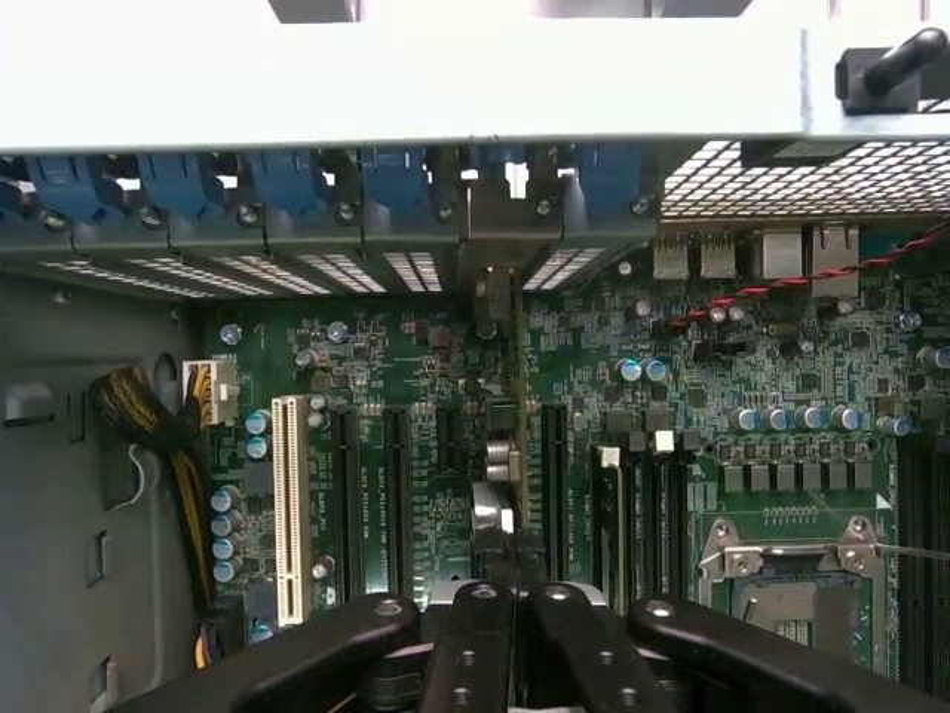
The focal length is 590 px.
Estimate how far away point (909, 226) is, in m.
0.210
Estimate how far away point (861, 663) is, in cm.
23.3
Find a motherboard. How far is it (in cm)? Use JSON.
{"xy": [710, 459], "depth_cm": 23.2}
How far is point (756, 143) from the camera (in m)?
0.098
